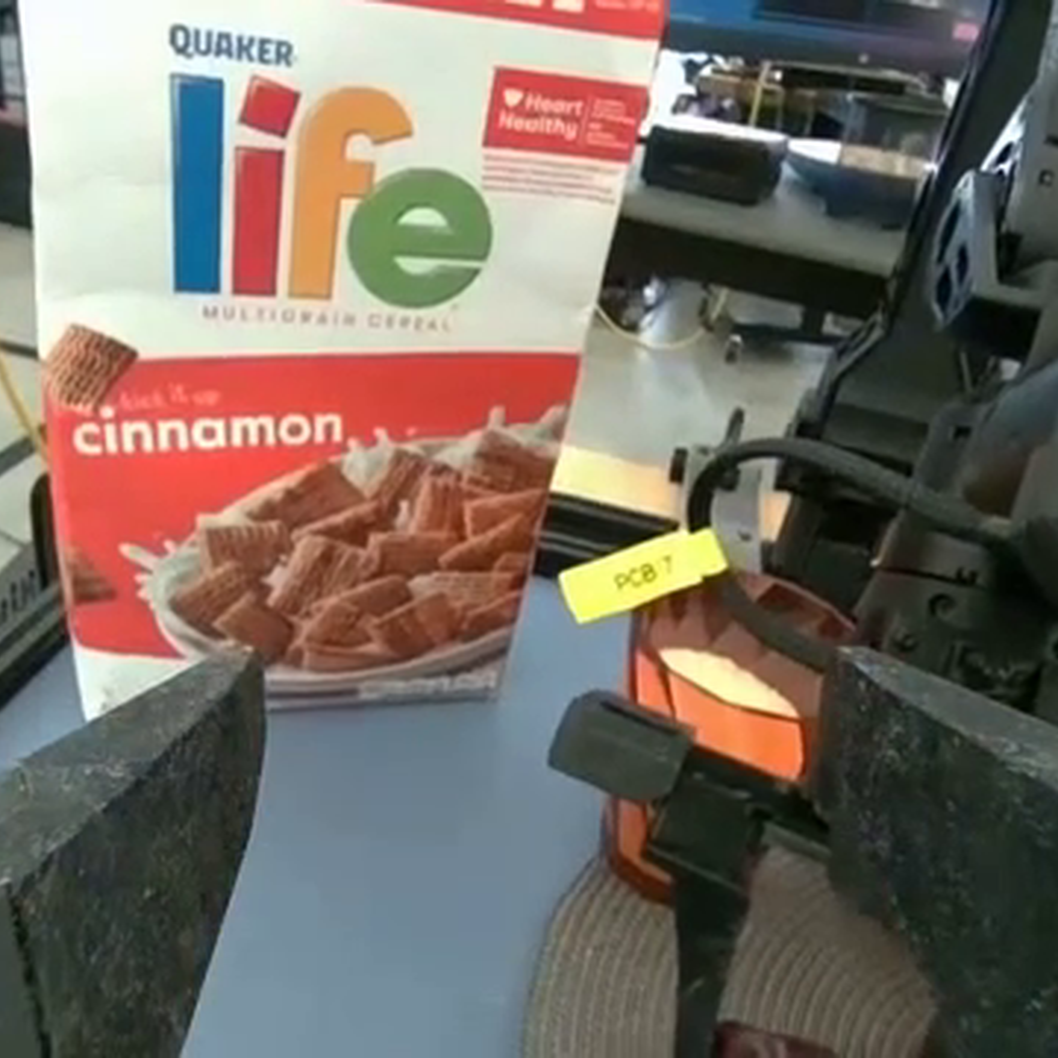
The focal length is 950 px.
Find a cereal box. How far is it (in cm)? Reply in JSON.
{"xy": [330, 166], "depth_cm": 30.2}
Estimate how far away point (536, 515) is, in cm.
40.6
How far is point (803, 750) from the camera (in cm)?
30.5
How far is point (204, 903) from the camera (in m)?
0.088
